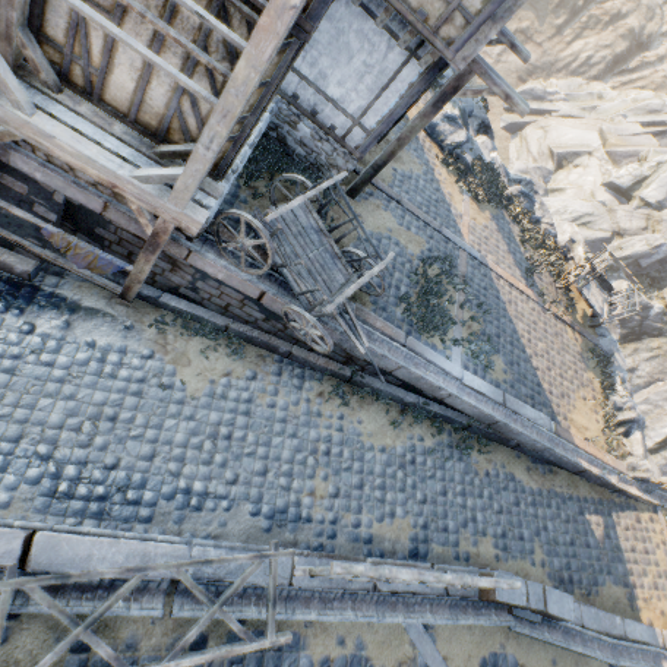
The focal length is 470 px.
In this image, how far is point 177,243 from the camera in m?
7.91

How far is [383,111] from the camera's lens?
8822 millimetres

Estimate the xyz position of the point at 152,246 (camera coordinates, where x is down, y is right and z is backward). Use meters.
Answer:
(-1.46, -2.91, -7.75)

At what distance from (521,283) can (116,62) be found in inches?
451

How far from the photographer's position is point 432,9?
6.68 m

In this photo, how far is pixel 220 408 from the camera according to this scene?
30.9ft

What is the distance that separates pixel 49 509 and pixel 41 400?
1.75m

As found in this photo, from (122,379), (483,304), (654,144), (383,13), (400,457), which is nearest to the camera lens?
(383,13)

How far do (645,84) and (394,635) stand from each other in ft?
181

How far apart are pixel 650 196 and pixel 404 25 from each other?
3313 cm

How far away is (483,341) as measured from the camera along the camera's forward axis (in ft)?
37.0

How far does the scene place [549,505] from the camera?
37.2 ft

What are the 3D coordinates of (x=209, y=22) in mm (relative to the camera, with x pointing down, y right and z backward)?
(-3224, -1269, -4635)

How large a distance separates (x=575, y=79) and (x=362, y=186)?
4425cm

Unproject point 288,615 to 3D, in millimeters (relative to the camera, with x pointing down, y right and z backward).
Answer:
(3657, -547, -6661)

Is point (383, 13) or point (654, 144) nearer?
point (383, 13)

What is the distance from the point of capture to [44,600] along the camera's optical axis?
5.35 m

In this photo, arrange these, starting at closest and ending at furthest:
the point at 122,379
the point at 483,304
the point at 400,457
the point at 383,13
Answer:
the point at 383,13 → the point at 122,379 → the point at 400,457 → the point at 483,304

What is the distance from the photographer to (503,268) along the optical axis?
43.6 feet

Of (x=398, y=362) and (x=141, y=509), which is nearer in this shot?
(x=141, y=509)

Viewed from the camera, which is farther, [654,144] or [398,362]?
[654,144]

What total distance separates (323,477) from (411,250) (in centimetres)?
552

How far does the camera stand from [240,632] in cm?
626
